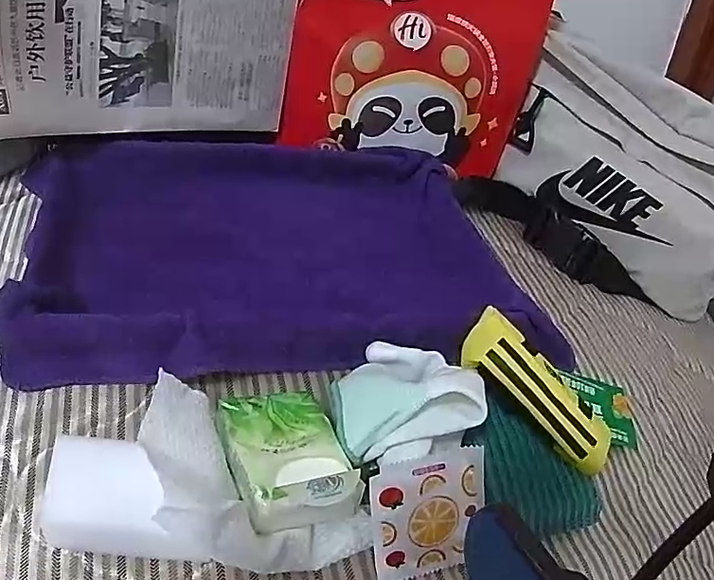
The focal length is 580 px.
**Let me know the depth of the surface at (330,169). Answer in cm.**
From the lens, the surface at (330,169) is about 51.3 centimeters away.

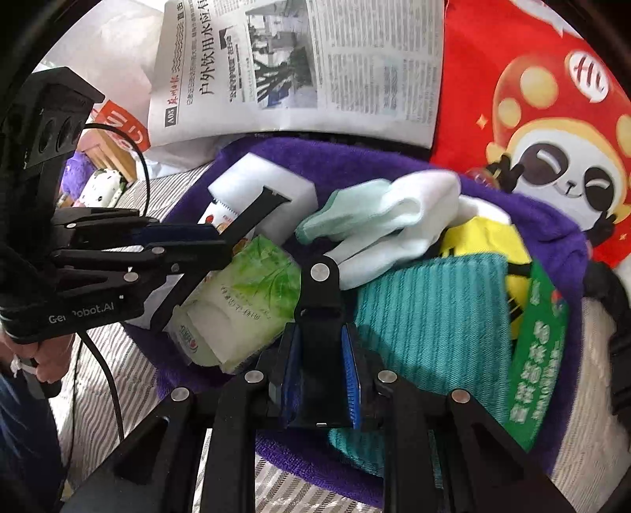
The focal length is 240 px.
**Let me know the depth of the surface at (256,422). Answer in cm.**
From the lens, the surface at (256,422) is about 6.5 centimeters away.

